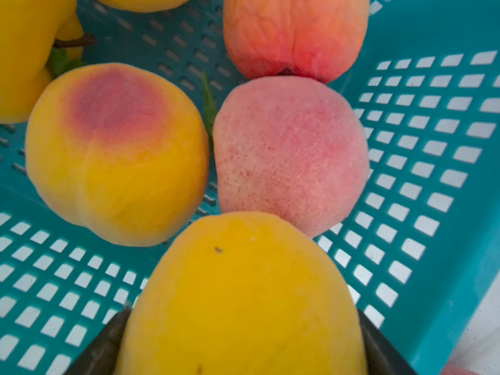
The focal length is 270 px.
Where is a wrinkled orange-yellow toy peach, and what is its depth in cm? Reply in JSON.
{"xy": [115, 140], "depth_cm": 10.0}
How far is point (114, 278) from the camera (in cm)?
15.9
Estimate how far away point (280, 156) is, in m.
0.103
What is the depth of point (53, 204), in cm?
11.0
